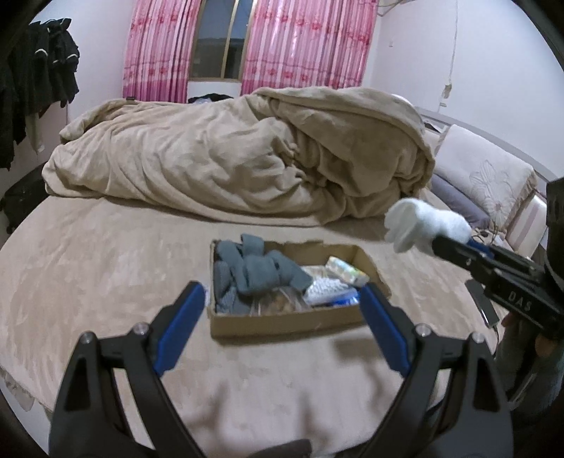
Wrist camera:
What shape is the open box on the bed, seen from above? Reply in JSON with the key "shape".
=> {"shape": "rectangular"}
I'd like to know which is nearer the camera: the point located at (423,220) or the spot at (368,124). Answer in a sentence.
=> The point located at (423,220) is the nearer one.
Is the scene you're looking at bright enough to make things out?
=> Yes, the room is brightly lit and the main objects are easy to see.
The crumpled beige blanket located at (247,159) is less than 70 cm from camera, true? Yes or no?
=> Yes
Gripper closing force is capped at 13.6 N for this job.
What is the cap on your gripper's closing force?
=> The closing force is capped at 13.6 N.
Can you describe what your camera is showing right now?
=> An open cardboard box holding grey cloth and other items sits on a bed in front of a bunched-up beige blanket, with black gripper jaws in the foreground, another gripper holding a white cloth-like item on the right, and pink curtains by a window behind.
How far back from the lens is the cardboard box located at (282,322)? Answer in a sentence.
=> It's about 24.1 cm away.
